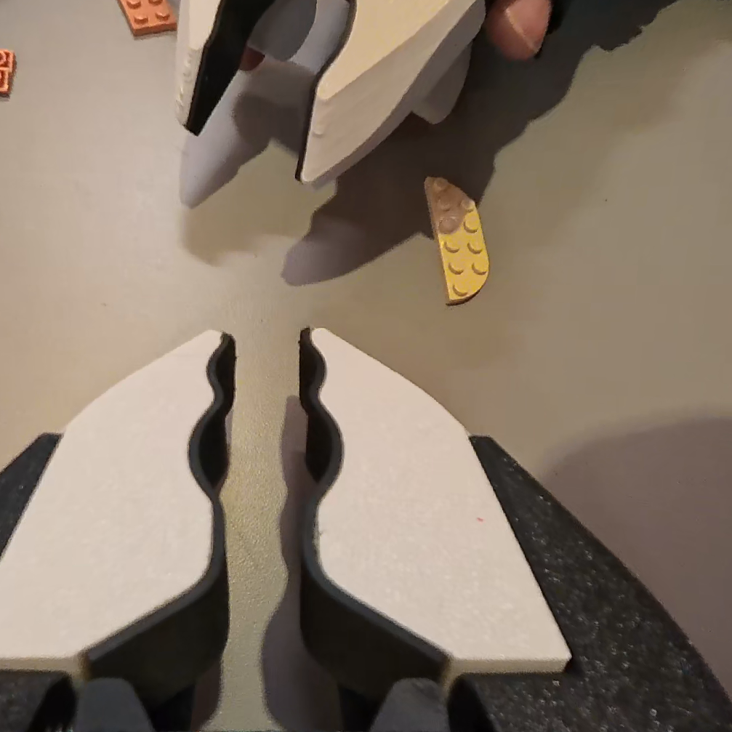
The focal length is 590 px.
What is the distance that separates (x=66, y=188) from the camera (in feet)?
0.56

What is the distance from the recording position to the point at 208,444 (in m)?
0.10

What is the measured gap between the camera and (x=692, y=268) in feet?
0.76

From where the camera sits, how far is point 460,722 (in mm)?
64

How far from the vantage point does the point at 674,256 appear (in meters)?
0.23

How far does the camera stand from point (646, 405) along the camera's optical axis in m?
0.20

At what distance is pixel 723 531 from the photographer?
0.19 metres

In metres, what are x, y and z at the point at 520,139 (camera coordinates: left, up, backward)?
(-0.053, 0.083, -0.235)

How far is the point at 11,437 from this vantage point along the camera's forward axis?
13.8cm

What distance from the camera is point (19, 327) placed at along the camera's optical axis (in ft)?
0.49
